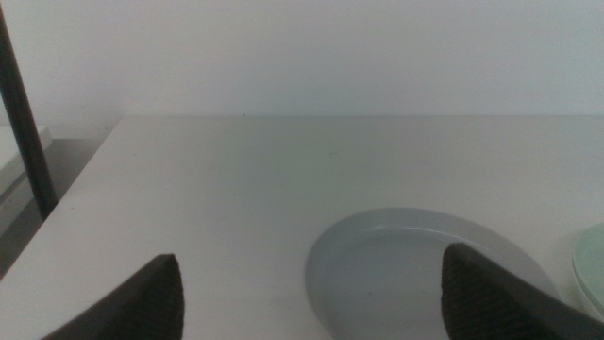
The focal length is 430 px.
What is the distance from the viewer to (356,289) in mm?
331

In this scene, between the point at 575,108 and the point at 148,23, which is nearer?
the point at 148,23

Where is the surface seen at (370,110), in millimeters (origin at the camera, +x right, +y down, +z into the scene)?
(93, -91, 621)

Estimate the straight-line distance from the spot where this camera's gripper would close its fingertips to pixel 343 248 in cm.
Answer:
25.5

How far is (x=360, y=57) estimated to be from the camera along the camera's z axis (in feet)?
1.907

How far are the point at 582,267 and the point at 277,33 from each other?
1.400 feet

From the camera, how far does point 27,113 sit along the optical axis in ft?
1.234

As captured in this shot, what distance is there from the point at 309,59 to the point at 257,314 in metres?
0.376

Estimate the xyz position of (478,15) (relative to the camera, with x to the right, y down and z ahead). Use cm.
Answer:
(22.4, -20.4, 55.9)

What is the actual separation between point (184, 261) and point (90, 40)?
1.203ft

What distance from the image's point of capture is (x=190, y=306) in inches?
12.39

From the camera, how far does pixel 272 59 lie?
579 mm

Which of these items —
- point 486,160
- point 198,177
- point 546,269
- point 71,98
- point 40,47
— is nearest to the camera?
point 546,269

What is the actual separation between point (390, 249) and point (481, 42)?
356 mm

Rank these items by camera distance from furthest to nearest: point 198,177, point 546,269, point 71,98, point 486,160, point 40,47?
point 71,98 → point 40,47 → point 486,160 → point 198,177 → point 546,269

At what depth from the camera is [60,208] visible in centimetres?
41.8

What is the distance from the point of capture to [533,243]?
1.257 ft

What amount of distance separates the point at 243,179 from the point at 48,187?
18.6 centimetres

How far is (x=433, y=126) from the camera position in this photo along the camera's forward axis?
60.6 cm

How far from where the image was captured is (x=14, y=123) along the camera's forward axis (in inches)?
14.54

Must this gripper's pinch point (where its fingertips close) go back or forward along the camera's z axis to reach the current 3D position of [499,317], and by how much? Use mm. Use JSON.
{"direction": "back", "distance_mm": 30}

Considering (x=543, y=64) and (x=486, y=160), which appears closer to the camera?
(x=486, y=160)

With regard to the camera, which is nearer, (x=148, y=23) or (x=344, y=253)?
(x=344, y=253)

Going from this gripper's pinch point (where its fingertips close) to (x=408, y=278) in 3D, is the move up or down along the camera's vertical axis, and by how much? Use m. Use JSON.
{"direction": "down", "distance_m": 0.057}

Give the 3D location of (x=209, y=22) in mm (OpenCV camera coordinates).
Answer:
(-124, -193, 552)

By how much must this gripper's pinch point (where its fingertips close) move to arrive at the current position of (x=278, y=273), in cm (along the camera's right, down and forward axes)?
(-2.6, 5.3, 22.6)
